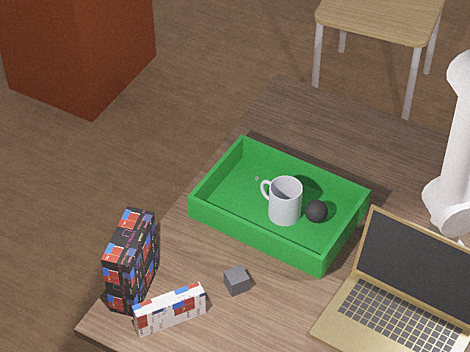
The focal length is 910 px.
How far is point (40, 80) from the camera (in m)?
3.672
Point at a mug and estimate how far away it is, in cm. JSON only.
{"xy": [280, 207], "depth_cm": 224.2}
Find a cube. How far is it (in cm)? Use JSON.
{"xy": [236, 280], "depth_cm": 212.6}
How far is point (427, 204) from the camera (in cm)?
208.6
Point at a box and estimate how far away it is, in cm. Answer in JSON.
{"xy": [169, 309], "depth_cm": 204.5}
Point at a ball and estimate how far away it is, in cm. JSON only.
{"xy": [316, 211], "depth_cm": 225.9}
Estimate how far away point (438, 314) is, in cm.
210.1
